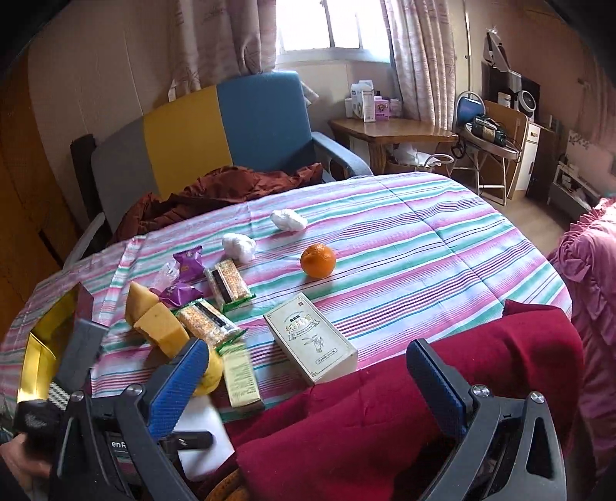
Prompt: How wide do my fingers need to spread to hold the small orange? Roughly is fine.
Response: 49 mm.

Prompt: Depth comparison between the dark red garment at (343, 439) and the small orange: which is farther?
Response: The small orange.

